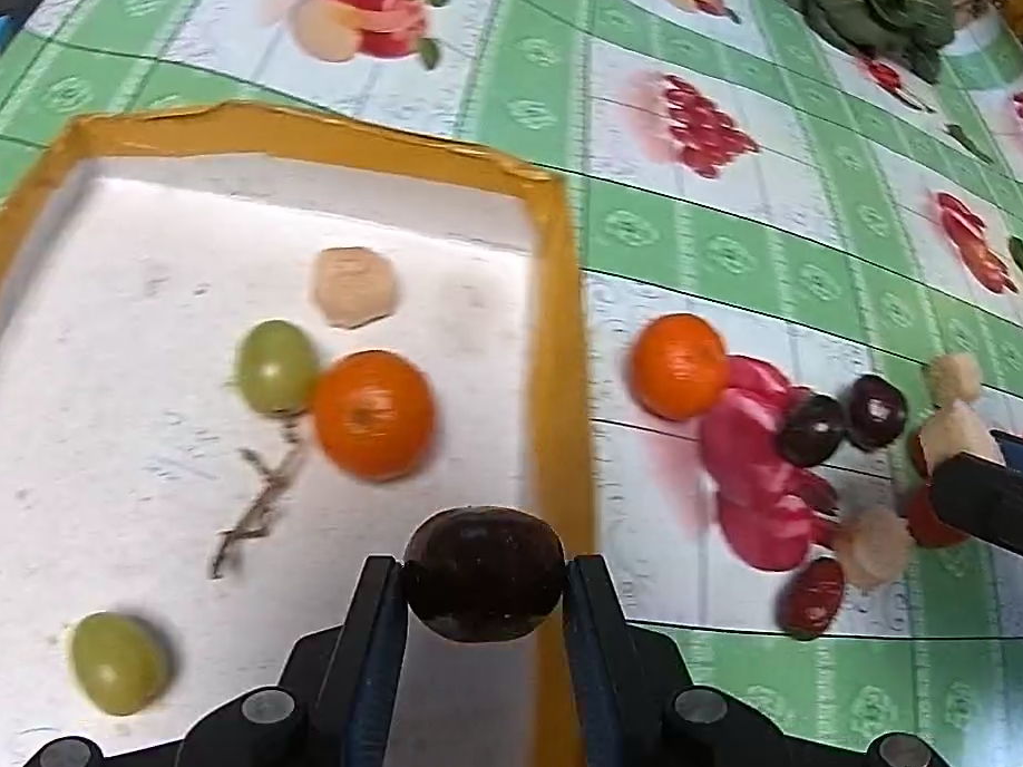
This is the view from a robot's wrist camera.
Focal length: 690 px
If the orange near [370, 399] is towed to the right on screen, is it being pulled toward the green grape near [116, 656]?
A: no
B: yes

A

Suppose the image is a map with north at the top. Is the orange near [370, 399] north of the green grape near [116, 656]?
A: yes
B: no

A

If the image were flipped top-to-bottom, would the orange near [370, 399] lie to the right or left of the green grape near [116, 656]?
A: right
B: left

A

